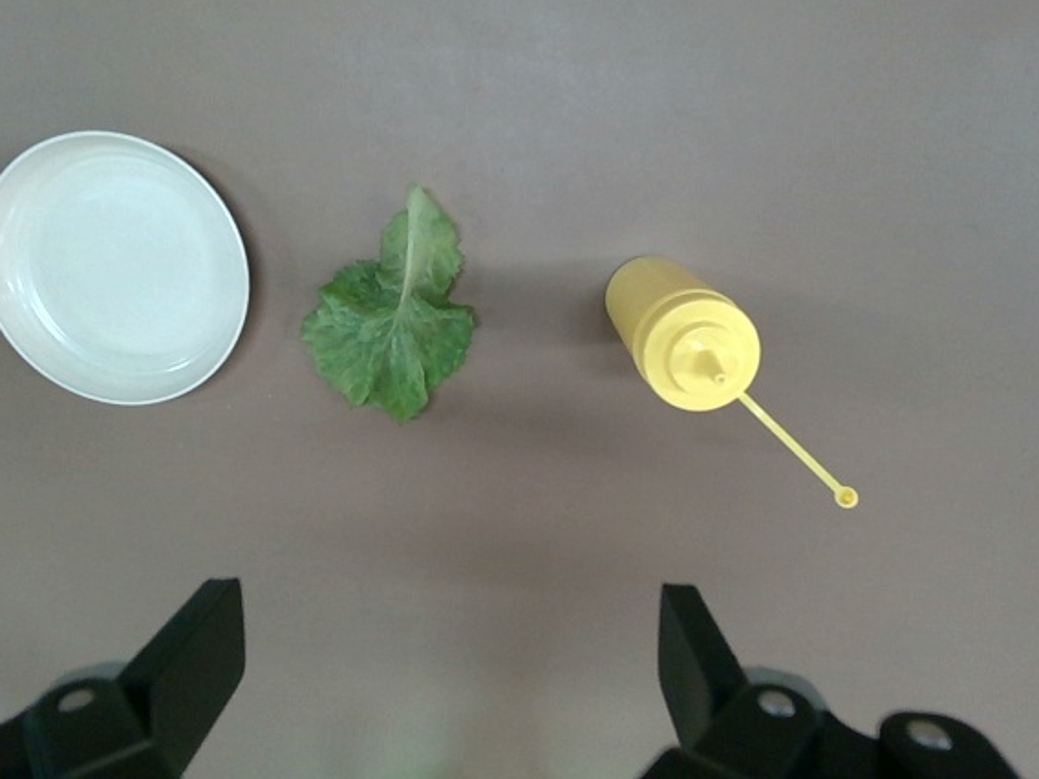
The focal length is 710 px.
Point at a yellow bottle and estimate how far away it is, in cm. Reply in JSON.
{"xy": [685, 333], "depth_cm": 36.0}
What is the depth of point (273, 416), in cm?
55.5
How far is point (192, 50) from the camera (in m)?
0.491
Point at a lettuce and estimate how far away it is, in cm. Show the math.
Location: (390, 315)
Edge pixels: (337, 389), (460, 251)
Size in the image = √((460 - 337)² + (389 - 251)²) = 185 px
Actual size ≈ 14.0 cm
Distance from the camera = focal length × actual size / size in the image = 710 × 14.0 / 185 = 53.7 cm
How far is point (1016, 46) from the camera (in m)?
0.477
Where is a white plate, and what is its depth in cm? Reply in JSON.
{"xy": [116, 269], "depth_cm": 52.4}
